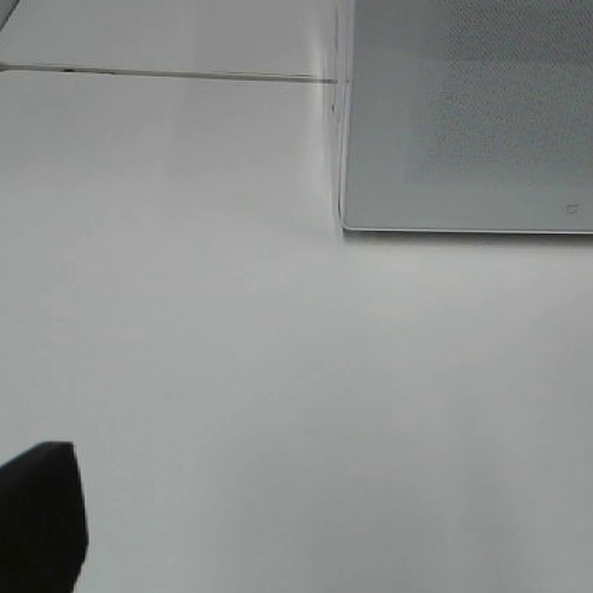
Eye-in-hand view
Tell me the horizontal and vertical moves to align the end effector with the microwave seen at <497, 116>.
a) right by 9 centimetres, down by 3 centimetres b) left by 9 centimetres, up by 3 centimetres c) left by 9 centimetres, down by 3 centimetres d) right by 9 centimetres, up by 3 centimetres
d)
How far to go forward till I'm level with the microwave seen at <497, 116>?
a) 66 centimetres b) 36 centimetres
b)
